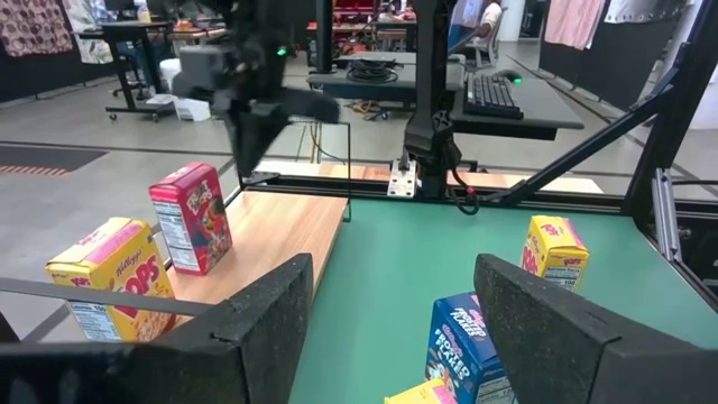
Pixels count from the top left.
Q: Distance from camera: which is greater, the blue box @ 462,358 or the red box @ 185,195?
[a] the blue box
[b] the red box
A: [b]
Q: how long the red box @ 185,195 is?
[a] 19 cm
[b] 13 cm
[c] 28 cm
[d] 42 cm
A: [b]
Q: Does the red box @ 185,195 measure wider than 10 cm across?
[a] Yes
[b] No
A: [b]
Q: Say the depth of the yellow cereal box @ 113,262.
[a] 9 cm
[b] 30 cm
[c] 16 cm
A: [b]
